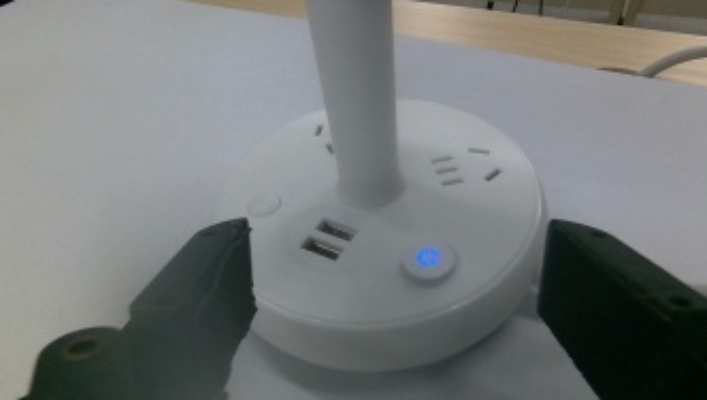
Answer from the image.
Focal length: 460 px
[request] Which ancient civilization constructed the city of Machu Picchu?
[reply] The Inca civilization
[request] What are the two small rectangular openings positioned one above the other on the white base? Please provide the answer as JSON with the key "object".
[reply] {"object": "USB ports"}
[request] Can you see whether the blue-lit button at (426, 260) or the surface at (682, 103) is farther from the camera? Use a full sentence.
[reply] Checking the blue-lit button at (426, 260) against the surface at (682, 103), the farther from the camera turns out to be the surface at (682, 103).
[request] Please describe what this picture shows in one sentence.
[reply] The picture shows a round white base with a central white post, power sockets, USB ports and an illuminated button, standing on a white surface between two dark gripper jaws.
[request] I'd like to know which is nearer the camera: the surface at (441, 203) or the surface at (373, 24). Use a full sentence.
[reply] Of the two, the surface at (441, 203) and the surface at (373, 24), the one nearest the camera is the surface at (373, 24).
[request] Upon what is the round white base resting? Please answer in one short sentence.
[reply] The round white base is resting on a white tabletop.
